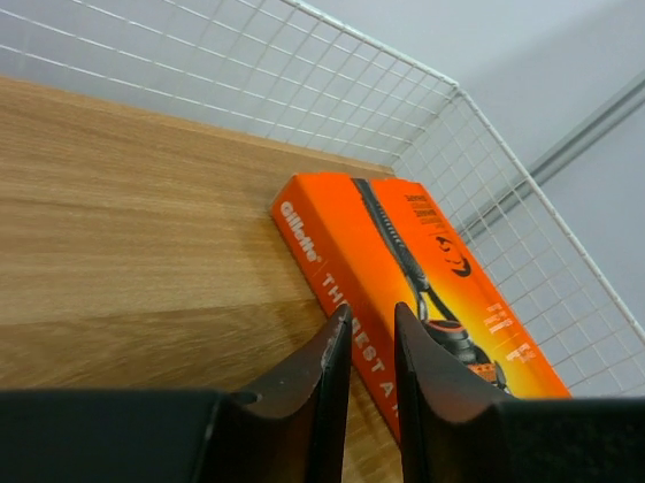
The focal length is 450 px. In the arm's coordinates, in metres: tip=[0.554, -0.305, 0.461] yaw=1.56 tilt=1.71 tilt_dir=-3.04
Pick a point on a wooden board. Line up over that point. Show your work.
Wooden board: at (148, 271)
Going straight down, the gripper lands at: (316, 359)
Gap right in the picture ≈ -0.064 m
Gap up in the picture ≈ 0.003 m
Picture right, in the arm's axes = (cos(yaw), sin(yaw)) = (cos(1.56), sin(1.56)) = (0.011, 1.000)
Picture up, in the arm's axes = (-sin(yaw), cos(yaw)) = (-1.000, 0.011)
Move = gap right × picture right + gap up × picture up = -0.064 × (0.011, 1.000) + 0.003 × (-1.000, 0.011) = (-0.004, -0.064) m
Goal = tip + move = (0.554, -0.305) + (-0.004, -0.064) = (0.550, -0.369) m
Distance to move = √((-0.004)² + (-0.064)²) = 0.064 m
Lined up already (within 0.02 m)? 0.064 ≥ 0.02, so no
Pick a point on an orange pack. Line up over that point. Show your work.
Orange pack: at (373, 244)
Going straight down, the gripper lands at: (316, 359)
Gap right in the picture ≈ 0.007 m
Gap up in the picture ≈ 0.049 m
Picture right, in the arm's axes = (cos(yaw), sin(yaw)) = (cos(1.56), sin(1.56)) = (0.011, 1.000)
Picture up, in the arm's axes = (-sin(yaw), cos(yaw)) = (-1.000, 0.011)
Move = gap right × picture right + gap up × picture up = 0.007 × (0.011, 1.000) + 0.049 × (-1.000, 0.011) = (-0.049, 0.008) m
Goal = tip + move = (0.554, -0.305) + (-0.049, 0.008) = (0.505, -0.297) m
Distance to move = √((-0.049)² + 0.008²) = 0.050 m
Lined up already (within 0.02 m)? 0.050 ≥ 0.02, so no
